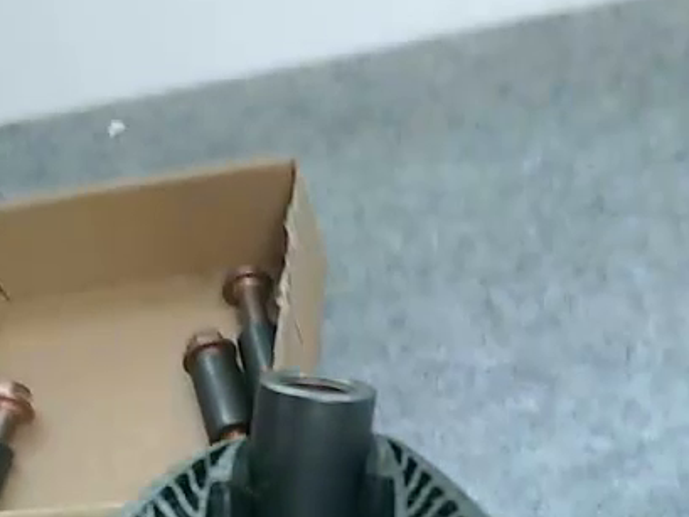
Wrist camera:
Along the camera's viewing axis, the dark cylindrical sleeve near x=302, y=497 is 4.5 inches out.
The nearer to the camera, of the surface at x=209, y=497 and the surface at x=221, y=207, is the surface at x=209, y=497.
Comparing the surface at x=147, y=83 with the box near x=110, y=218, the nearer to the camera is the box near x=110, y=218.
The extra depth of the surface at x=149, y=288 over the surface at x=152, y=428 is 2.3 inches.
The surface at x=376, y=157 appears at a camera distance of 15.1 inches.
